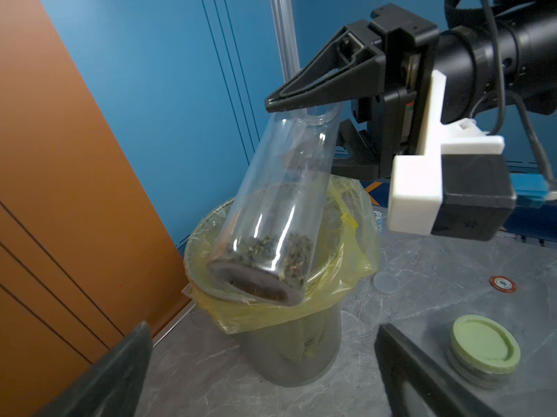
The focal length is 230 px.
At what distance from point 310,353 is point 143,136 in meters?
0.529

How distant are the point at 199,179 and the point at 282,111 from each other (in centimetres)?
50.8

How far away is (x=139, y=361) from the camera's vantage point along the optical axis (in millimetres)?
84

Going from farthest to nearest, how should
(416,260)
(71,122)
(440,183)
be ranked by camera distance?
(416,260)
(71,122)
(440,183)

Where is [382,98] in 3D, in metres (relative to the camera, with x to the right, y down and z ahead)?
(0.066, -0.067, 0.153)

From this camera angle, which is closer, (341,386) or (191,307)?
(341,386)

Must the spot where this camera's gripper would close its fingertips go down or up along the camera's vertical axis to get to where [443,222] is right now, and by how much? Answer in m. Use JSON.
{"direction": "up", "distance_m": 0.043}

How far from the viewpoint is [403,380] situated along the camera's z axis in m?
0.083

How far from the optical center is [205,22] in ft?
1.829

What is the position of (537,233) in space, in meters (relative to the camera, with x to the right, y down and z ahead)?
(0.661, 0.060, 0.638)

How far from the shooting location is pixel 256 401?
0.441 meters

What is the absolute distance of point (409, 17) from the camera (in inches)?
5.64

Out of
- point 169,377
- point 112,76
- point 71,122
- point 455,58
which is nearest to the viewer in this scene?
point 455,58

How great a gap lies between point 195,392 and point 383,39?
0.601 metres

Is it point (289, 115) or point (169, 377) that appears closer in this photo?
point (289, 115)

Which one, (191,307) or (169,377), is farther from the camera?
(191,307)

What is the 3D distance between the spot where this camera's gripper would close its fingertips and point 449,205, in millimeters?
95

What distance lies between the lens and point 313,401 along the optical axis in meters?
0.427

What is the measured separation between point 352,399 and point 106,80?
2.335ft

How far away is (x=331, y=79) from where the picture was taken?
0.150 metres

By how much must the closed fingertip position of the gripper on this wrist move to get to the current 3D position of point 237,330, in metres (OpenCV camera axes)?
(-0.050, 0.102, 0.212)

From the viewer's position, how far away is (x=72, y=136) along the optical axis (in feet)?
1.330

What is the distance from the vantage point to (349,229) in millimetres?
315

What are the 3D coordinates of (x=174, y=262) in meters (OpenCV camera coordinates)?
(-0.283, 0.136, 0.619)

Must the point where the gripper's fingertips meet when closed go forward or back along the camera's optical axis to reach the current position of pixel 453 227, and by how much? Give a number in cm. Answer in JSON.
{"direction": "forward", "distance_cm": 2.0}

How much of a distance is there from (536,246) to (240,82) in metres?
0.838

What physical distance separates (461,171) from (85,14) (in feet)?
1.940
